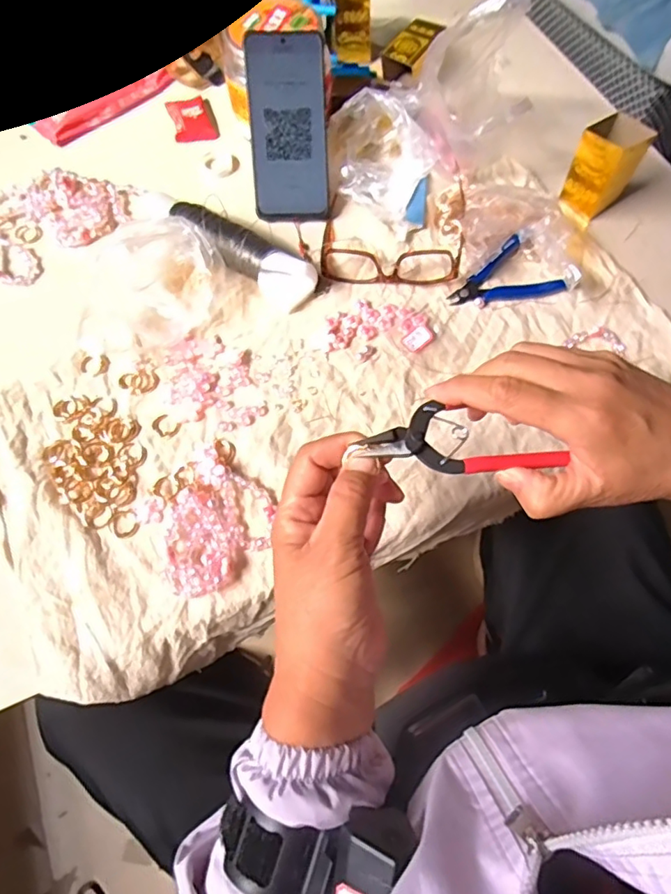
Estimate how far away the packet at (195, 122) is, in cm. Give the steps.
Edge pixels: (186, 99), (199, 141)
Physical span across the view ~ 5.0 cm
Span in pixels = sqrt((199 - 186)**2 + (141 - 99)**2) = 44 px
Focal length ~ 540 px
Depth = focal length * physical span / span in pixels = 540 * 5.0 / 44 = 61.4 cm
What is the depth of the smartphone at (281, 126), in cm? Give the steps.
Edge pixels: (283, 32), (289, 221)
Physical span across the view ~ 18.7 cm
Span in pixels = sqrt((289 - 283)**2 + (221 - 32)**2) = 189 px
Depth = focal length * physical span / span in pixels = 540 * 18.7 / 189 = 53.4 cm
